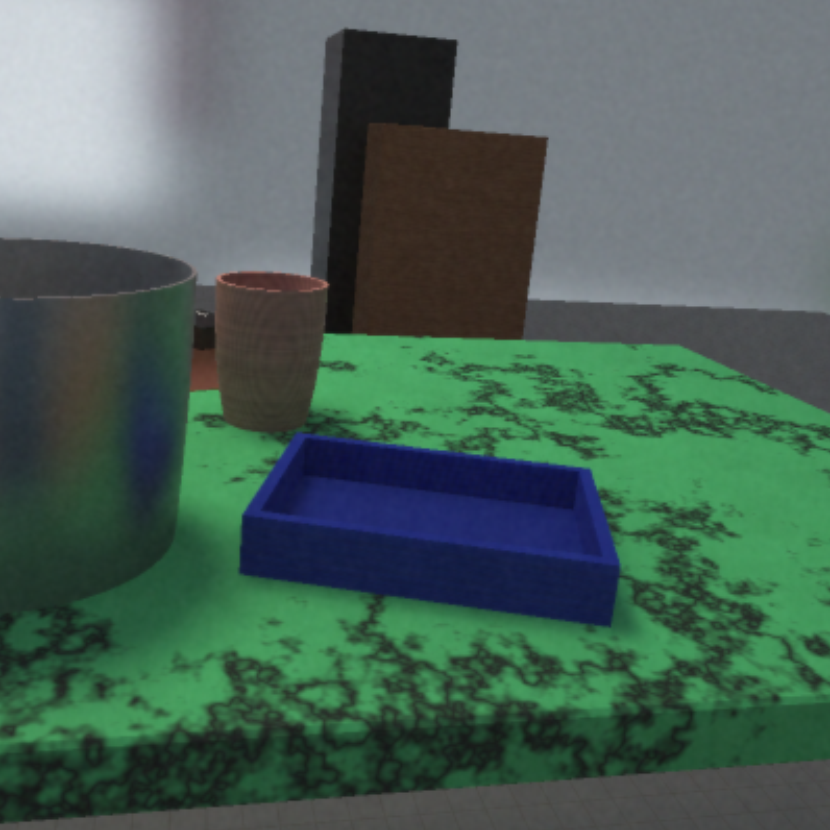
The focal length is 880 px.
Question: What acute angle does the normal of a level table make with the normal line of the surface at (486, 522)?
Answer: 0°

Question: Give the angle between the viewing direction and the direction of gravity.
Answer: 72°

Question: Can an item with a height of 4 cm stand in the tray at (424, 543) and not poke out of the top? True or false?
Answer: false

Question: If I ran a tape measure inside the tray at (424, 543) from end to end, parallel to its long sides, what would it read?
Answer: 15 cm

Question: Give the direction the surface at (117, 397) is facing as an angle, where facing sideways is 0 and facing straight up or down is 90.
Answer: 2°

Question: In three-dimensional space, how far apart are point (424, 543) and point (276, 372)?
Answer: 21 cm

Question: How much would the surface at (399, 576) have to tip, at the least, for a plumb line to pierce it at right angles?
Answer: 90°

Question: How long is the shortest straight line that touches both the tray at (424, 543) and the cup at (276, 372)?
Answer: 7 cm

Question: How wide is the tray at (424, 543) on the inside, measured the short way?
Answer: 10 cm

